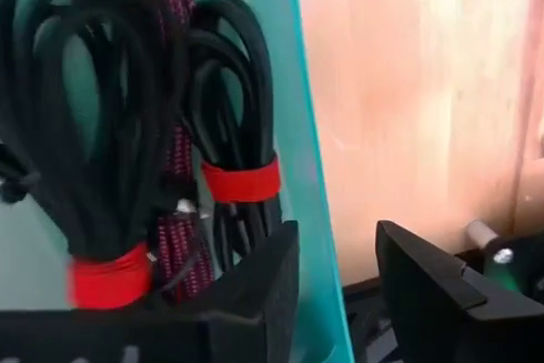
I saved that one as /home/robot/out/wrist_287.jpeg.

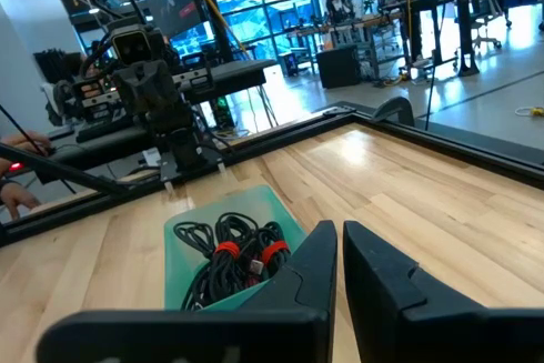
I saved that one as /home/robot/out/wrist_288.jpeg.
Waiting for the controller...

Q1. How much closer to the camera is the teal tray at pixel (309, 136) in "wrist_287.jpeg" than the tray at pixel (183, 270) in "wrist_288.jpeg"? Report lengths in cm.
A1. 19.2

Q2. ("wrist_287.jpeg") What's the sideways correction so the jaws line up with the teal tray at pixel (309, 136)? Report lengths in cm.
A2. left 1.0

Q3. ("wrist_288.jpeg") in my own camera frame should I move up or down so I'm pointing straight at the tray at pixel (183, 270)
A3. down

